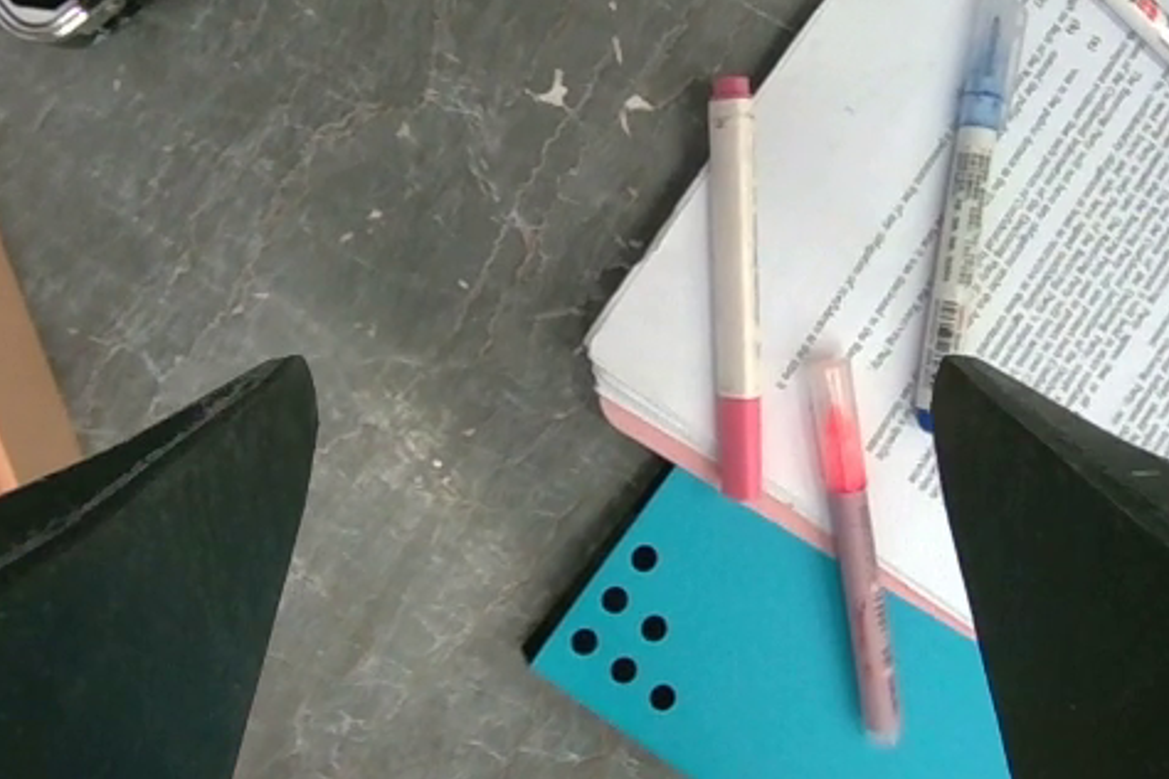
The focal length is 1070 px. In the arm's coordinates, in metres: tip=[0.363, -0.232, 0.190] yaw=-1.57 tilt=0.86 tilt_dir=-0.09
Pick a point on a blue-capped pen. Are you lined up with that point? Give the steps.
Blue-capped pen: at (1000, 18)
Where the gripper would land, going straight down: (570, 295)
Gap right in the image ≈ 0.129 m
Gap up in the image ≈ 0.083 m
Image right, in the arm's axes = (cos(yaw), sin(yaw)) = (cos(-1.57), sin(-1.57)) = (0.001, -1.000)
Image up, in the arm's axes = (-sin(yaw), cos(yaw)) = (1.000, 0.001)
Move = gap right * image right + gap up * image up = 0.129 * (0.001, -1.000) + 0.083 * (1.000, 0.001) = (0.083, -0.129) m
Goal = tip + move = (0.363, -0.232) + (0.083, -0.129) = (0.446, -0.361) m
Distance to move = sqrt(0.083^2 + (-0.129)^2) = 0.153 m
Lined up (within 0.02 m)? 0.153 >= 0.02, so no
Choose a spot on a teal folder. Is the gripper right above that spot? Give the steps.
Teal folder: at (694, 647)
Where the gripper would land, going straight down: (570, 295)
Gap right in the image ≈ 0.035 m
Gap up in the image ≈ -0.106 m
Image right, in the arm's axes = (cos(yaw), sin(yaw)) = (cos(-1.57), sin(-1.57)) = (0.001, -1.000)
Image up, in the arm's axes = (-sin(yaw), cos(yaw)) = (1.000, 0.001)
Move = gap right * image right + gap up * image up = 0.035 * (0.001, -1.000) + (-0.106) * (1.000, 0.001) = (-0.106, -0.035) m
Goal = tip + move = (0.363, -0.232) + (-0.106, -0.035) = (0.257, -0.267) m
Distance to move = sqrt((-0.106)^2 + (-0.035)^2) = 0.112 m
Lined up (within 0.02 m)? 0.112 >= 0.02, so no
